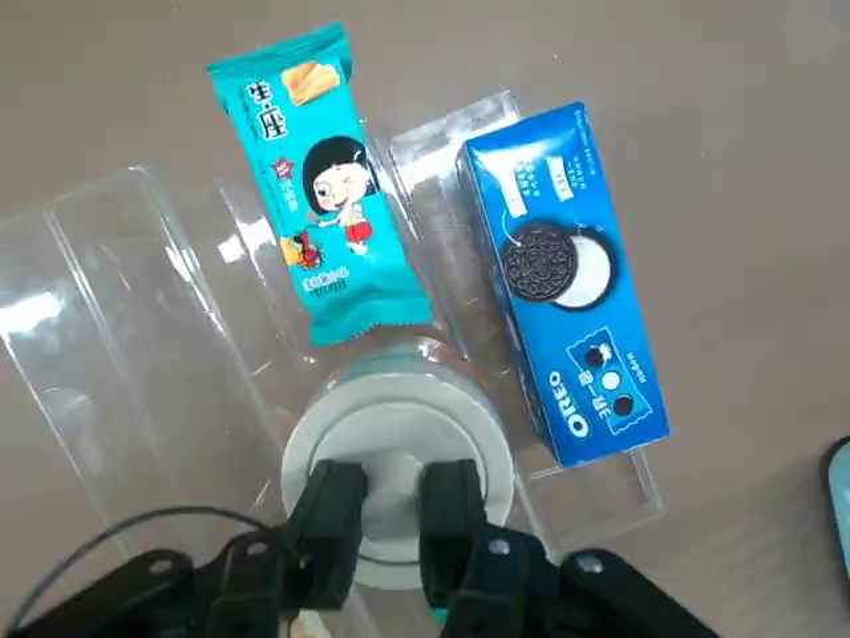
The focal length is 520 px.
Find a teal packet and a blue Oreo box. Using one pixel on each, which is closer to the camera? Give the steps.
Teal packet: at (284, 93), depth ≈ 20.0 cm
Blue Oreo box: at (559, 271), depth ≈ 25.4 cm
Compare the depths: 20.0 < 25.4
Closer: teal packet
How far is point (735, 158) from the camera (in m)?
0.332
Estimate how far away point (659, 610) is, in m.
0.085
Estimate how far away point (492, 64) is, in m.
0.318
